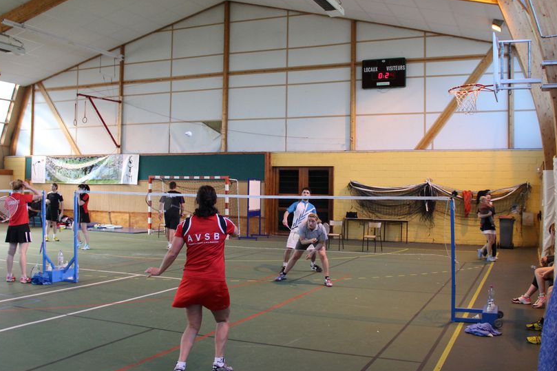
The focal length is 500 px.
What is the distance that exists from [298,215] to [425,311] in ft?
11.3

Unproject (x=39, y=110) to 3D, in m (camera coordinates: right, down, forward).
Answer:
(-12.75, -4.00, 26.16)

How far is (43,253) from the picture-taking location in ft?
31.4

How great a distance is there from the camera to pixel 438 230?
1845 centimetres

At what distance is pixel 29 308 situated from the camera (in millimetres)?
7666

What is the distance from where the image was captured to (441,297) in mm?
9006

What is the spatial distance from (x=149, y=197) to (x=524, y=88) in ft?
52.9

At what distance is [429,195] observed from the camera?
18.2m

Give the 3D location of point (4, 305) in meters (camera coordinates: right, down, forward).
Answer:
(-4.38, 1.93, 7.79)

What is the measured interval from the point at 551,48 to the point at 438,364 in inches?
209

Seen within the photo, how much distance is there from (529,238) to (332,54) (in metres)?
10.0

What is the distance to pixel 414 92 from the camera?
18909 millimetres

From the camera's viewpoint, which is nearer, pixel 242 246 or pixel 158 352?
pixel 158 352

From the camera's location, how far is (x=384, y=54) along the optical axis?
19.3 meters

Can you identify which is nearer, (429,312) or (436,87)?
(429,312)

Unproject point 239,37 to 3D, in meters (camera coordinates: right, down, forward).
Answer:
(-1.68, -6.43, 21.60)

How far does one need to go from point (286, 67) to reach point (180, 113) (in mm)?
5391

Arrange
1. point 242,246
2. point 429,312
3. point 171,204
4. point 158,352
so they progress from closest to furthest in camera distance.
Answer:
1. point 158,352
2. point 429,312
3. point 171,204
4. point 242,246

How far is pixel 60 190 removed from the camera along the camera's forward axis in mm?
25495

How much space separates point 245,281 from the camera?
10220 millimetres

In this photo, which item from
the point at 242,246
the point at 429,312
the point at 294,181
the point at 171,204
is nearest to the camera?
the point at 429,312

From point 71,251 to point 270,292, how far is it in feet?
26.4

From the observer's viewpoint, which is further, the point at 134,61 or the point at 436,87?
the point at 134,61
